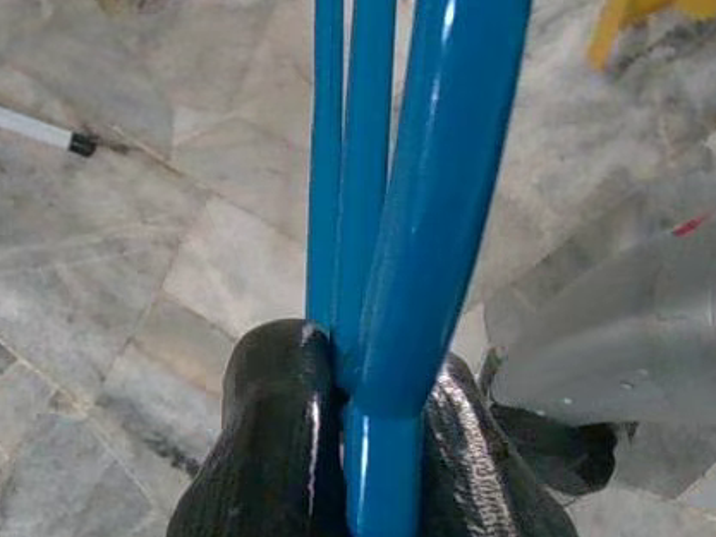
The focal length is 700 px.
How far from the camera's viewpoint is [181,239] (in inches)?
34.13

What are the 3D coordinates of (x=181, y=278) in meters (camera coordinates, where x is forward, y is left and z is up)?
(0.843, 0.215, -0.012)

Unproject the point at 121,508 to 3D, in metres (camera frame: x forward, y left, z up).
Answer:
(0.718, 0.253, -0.257)

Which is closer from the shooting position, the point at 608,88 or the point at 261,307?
the point at 261,307

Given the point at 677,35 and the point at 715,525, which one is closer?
the point at 715,525

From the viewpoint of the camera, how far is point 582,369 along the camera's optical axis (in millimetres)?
340

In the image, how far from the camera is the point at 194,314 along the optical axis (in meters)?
0.82

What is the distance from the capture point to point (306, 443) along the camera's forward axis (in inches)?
2.56

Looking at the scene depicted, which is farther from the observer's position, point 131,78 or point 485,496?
point 131,78

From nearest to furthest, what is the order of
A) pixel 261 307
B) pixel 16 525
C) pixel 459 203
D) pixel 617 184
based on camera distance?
pixel 459 203, pixel 16 525, pixel 261 307, pixel 617 184

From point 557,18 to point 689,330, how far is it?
0.96 m

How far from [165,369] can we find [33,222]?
260 mm

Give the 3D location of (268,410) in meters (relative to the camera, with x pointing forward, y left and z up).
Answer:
(0.069, 0.009, -0.014)

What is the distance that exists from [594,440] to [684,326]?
12.4cm

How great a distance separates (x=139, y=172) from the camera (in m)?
0.90

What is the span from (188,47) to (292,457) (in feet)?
3.36

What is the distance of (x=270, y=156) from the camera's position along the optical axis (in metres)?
0.94

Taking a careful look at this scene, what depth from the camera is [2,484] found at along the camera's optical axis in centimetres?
71.2

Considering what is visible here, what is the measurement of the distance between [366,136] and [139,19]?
1.02 metres

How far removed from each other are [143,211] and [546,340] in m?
0.64

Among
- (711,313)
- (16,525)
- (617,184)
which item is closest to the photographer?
(711,313)

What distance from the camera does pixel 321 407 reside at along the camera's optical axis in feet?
0.23

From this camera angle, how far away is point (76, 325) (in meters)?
0.80
